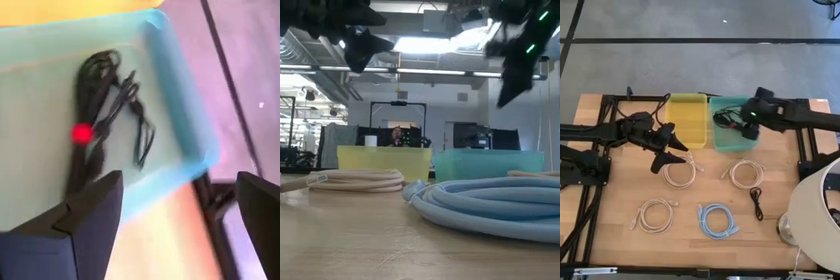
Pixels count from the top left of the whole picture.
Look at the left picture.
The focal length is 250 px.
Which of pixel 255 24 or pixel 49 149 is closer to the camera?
pixel 49 149

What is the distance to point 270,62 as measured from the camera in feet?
6.412

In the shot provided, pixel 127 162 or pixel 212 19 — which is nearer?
pixel 127 162

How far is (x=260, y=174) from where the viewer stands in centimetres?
171.1

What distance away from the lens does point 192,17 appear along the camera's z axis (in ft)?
5.223

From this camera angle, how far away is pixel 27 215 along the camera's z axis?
0.243m

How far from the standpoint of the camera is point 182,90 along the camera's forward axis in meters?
0.328

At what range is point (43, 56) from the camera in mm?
262

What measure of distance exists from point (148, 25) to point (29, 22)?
0.124 m

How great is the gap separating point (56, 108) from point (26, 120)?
0.031 m

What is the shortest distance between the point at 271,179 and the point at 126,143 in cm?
179.1

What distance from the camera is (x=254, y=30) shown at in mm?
1912

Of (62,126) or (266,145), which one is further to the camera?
(266,145)

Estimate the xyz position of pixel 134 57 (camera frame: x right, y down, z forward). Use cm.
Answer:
(-0.7, -10.3, 31.5)

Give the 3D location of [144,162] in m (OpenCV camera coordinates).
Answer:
(0.006, 0.028, 0.308)

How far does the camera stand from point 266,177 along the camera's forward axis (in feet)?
5.721

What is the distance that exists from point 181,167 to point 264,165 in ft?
5.454

